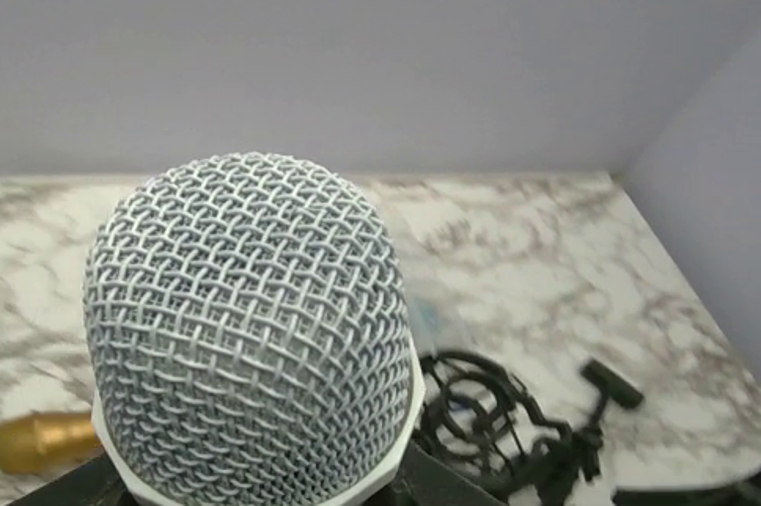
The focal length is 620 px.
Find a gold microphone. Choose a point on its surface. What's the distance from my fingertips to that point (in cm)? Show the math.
Where the fingertips would meet: at (273, 416), depth ~ 14.9 cm
Gold microphone: at (38, 442), depth ~ 45.7 cm
Ahead = object depth - fingertip depth = 45.7 - 14.9 = 30.8 cm
Right of the fingertips ~ -18.9 cm
Down from the fingertips ~ 5.8 cm
Distance = sqrt(ahead**2 + right**2 + down**2) = sqrt(30.8**2 + (-18.9)**2 + 5.8**2) = 36.6 cm
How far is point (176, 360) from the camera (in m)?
0.08
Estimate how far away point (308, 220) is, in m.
0.08
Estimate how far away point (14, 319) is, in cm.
55.4
